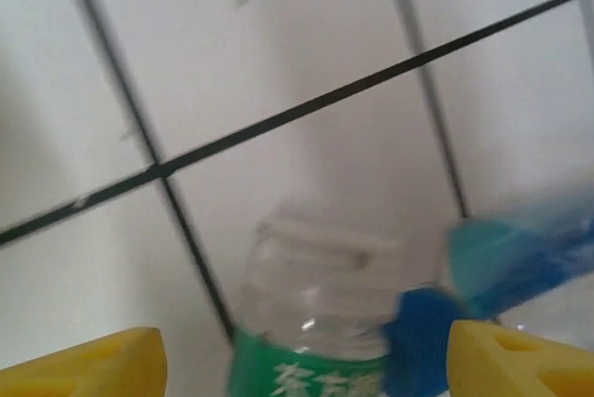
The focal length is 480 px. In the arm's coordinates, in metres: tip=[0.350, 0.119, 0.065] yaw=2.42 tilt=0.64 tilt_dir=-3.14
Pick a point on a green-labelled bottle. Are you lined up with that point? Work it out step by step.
Green-labelled bottle: at (301, 362)
Where the gripper would land, going straight down: (211, 280)
Gap right in the picture: about 0.008 m
Gap up in the picture: about -0.011 m
Picture right, in the arm's axes = (cos(yaw), sin(yaw)) = (cos(2.42), sin(2.42)) = (-0.751, 0.661)
Picture up, in the arm's axes = (-sin(yaw), cos(yaw)) = (-0.661, -0.751)
Move = gap right * picture right + gap up * picture up = 0.008 * (-0.751, 0.661) + (-0.011) * (-0.661, -0.751) = (0.001, 0.014) m
New position = tip + move = (0.350, 0.119) + (0.001, 0.014) = (0.351, 0.133) m
Distance to move = sqrt(0.001^2 + 0.014^2) = 0.014 m
Lined up (within 0.02 m)? 0.014 < 0.02, so yes
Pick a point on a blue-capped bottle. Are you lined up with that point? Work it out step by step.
Blue-capped bottle: at (549, 265)
Where the gripper would land, going straight down: (211, 280)
Gap right in the picture: about 0.094 m
Gap up in the picture: about 0.000 m
Picture right, in the arm's axes = (cos(yaw), sin(yaw)) = (cos(2.42), sin(2.42)) = (-0.751, 0.661)
Picture up, in the arm's axes = (-sin(yaw), cos(yaw)) = (-0.661, -0.751)
Move = gap right * picture right + gap up * picture up = 0.094 * (-0.751, 0.661) + 0.000 * (-0.661, -0.751) = (-0.071, 0.062) m
New position = tip + move = (0.350, 0.119) + (-0.071, 0.062) = (0.279, 0.181) m
Distance to move = sqrt((-0.071)^2 + 0.062^2) = 0.094 m
Lined up (within 0.02 m)? 0.094 >= 0.02, so no
